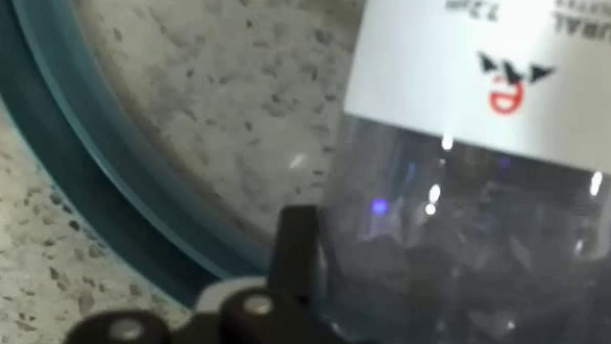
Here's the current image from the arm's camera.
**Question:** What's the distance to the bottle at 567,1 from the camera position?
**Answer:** It's about 0.12 m away.

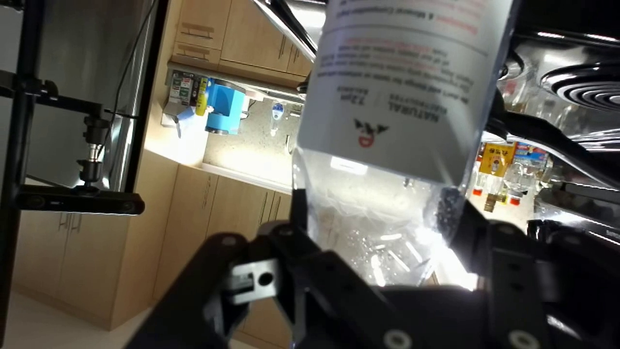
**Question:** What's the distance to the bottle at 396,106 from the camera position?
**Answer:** It's about 0.14 m away.

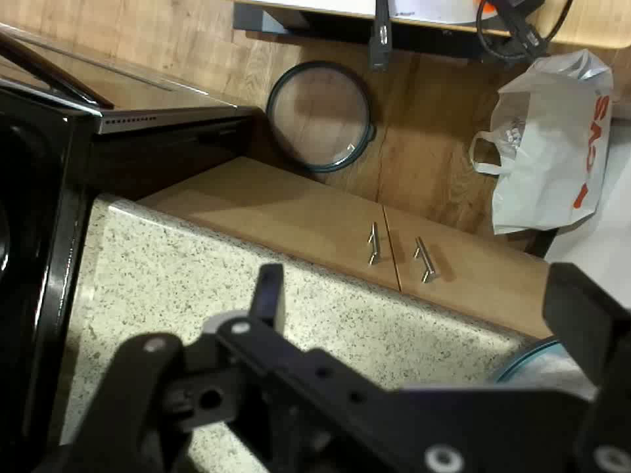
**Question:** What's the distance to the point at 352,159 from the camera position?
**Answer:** It's about 1.37 m away.

